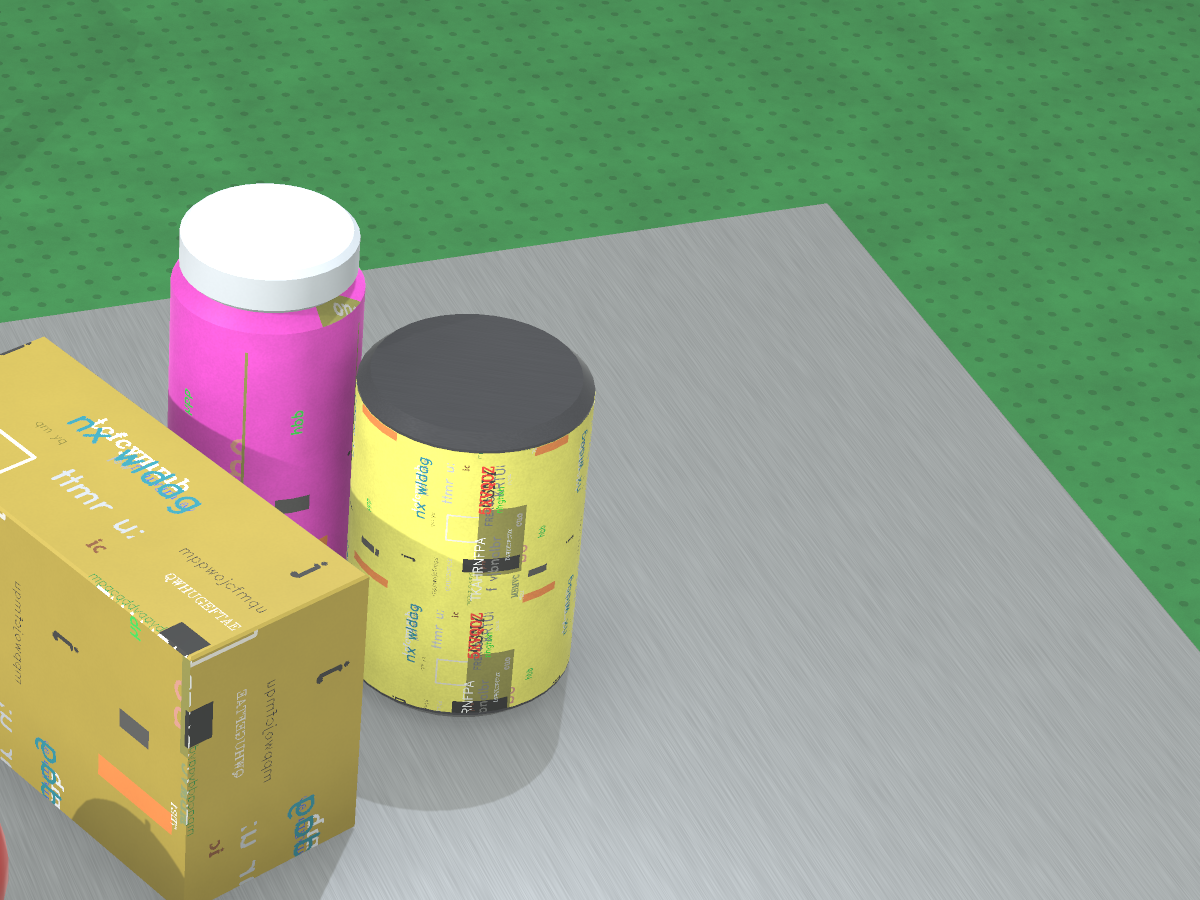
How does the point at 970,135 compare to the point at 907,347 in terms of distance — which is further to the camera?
the point at 970,135

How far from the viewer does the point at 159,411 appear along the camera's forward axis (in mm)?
1372

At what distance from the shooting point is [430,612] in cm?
121.8

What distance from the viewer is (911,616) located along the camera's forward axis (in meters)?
1.309

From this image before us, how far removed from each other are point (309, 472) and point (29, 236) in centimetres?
184.6

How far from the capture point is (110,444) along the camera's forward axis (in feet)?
3.890

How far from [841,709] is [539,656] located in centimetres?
10.2

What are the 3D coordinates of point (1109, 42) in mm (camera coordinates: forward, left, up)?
(3438, -447, 358)

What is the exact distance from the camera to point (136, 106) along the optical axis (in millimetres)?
3210

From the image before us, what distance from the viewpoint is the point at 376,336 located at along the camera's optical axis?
4.668 feet

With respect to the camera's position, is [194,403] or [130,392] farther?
[130,392]

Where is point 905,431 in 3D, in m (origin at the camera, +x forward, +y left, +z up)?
(1.400, -0.109, 0.007)

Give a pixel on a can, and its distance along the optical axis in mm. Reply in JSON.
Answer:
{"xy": [469, 510], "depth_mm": 1194}

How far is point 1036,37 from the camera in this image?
3.435 metres

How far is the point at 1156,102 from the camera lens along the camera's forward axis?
335.5cm

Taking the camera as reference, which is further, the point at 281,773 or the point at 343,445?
the point at 343,445

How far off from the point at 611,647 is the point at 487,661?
0.215ft

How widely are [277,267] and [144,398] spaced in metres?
0.203
